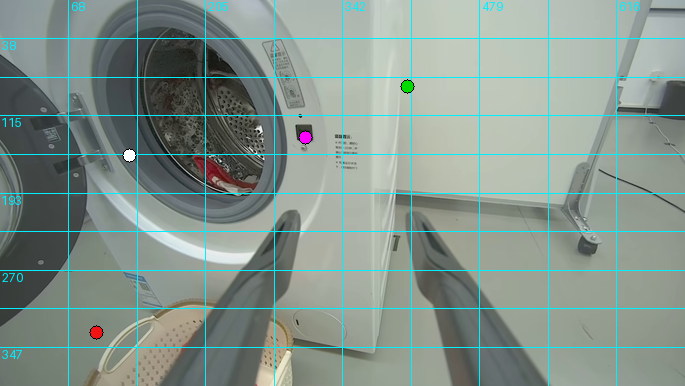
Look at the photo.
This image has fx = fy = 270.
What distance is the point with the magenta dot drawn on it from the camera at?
33.2 cm, roughly.

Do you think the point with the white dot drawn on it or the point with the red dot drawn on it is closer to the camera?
I'd say the point with the white dot drawn on it.

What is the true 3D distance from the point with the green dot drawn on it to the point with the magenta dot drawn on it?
~55.2 cm

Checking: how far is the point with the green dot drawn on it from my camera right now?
Somewhere near 77.7 cm.

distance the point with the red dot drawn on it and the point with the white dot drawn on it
Roughly 45.7 cm.

